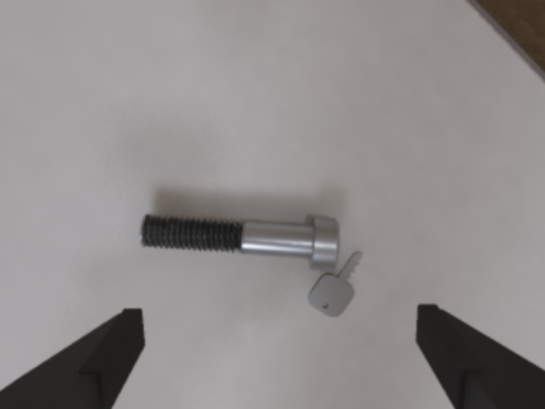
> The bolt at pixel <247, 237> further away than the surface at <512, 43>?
No.
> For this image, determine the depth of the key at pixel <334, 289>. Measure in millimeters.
Close to 278 millimeters.
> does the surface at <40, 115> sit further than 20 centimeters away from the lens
Yes.
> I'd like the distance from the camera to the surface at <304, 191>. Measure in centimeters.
About 26.7 centimeters from the camera.
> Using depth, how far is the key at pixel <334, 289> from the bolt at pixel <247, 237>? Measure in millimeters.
About 70 millimeters, straight-line.
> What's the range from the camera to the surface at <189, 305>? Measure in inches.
About 11.2 inches from the camera.
